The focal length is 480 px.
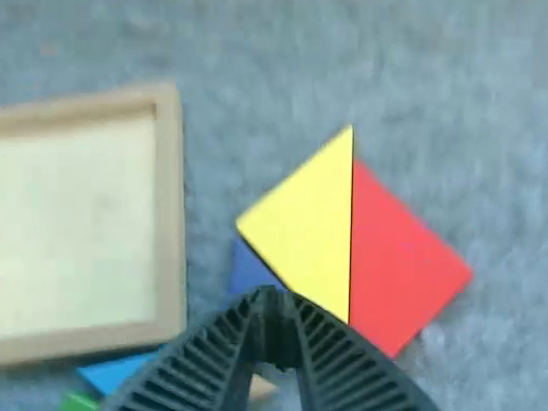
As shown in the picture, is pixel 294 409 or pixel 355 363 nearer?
pixel 355 363

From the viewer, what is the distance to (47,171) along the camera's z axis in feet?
0.772

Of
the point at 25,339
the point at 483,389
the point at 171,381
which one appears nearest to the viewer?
the point at 171,381

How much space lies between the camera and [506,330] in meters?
0.182

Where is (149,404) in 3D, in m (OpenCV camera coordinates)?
(-0.021, 0.034, 0.085)

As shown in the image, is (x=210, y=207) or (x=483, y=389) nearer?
(x=483, y=389)

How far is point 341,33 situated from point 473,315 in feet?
0.506

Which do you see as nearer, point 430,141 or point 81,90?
point 430,141

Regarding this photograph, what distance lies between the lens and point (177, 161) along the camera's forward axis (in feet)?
0.734

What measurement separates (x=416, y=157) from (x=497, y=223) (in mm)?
46

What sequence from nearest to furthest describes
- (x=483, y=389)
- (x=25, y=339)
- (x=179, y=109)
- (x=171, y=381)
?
(x=171, y=381) → (x=483, y=389) → (x=25, y=339) → (x=179, y=109)

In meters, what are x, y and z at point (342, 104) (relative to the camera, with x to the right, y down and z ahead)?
(0.034, -0.049, 0.232)

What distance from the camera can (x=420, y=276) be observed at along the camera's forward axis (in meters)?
0.187

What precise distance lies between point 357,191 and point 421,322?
0.197 feet

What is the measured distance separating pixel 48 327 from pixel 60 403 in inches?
1.20

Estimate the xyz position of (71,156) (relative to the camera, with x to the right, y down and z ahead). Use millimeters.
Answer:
(-96, -23, 237)

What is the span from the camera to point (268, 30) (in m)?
0.255

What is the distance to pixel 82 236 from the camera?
0.220 meters

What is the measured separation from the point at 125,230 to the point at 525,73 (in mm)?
202

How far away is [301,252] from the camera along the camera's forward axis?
0.197 m

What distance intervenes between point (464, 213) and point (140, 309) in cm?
14.3

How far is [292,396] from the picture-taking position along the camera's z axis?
184 mm

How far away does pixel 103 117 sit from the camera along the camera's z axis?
241mm
